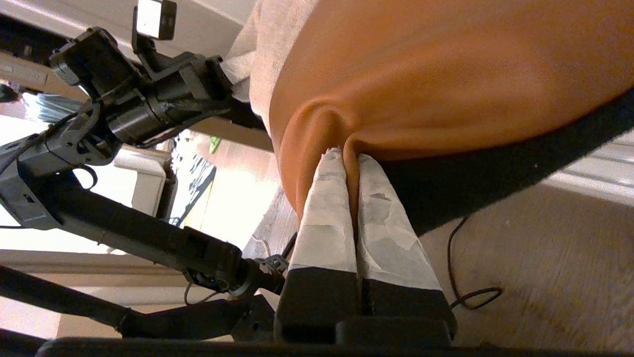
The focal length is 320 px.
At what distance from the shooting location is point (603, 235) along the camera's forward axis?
0.614m

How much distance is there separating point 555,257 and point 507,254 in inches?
3.78

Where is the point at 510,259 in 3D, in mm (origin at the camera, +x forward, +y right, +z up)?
(736, 446, -185)

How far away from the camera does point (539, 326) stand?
26.26 inches

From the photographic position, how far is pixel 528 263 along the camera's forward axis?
2.320 ft

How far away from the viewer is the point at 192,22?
0.582 metres

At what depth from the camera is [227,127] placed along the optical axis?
0.826m

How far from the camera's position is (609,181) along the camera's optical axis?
580 millimetres

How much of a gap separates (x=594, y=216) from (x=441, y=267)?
362mm

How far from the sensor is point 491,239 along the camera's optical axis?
78.1 centimetres

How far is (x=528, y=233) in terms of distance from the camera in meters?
0.720

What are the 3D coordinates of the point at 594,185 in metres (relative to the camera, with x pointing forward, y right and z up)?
(0.595, 0.520, -0.010)

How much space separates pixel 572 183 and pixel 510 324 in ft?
1.096

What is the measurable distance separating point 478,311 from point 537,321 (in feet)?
0.417

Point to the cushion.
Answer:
[445,74]

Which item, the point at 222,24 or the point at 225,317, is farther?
the point at 222,24
